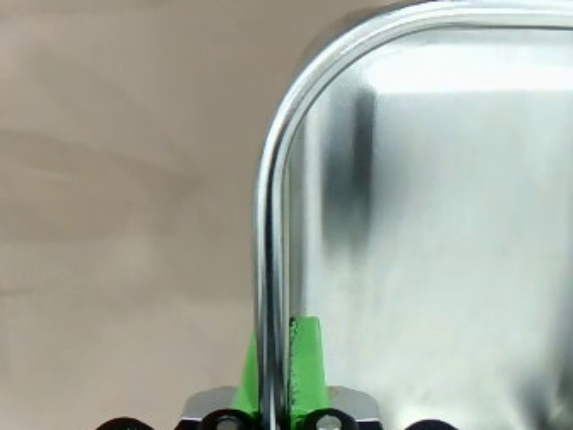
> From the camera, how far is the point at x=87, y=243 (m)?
The point at x=87, y=243 appears at a camera distance of 0.36 m.
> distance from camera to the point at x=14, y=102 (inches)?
Seen from the camera, the point at x=14, y=102 lies at a depth of 13 in.
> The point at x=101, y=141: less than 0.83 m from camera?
Yep.
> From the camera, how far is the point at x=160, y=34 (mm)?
In camera coordinates, the point at x=160, y=34 has a depth of 322 mm.
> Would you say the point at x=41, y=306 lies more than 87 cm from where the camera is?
Nope.
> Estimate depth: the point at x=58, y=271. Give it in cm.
Looking through the camera, the point at x=58, y=271 is about 36 cm away.
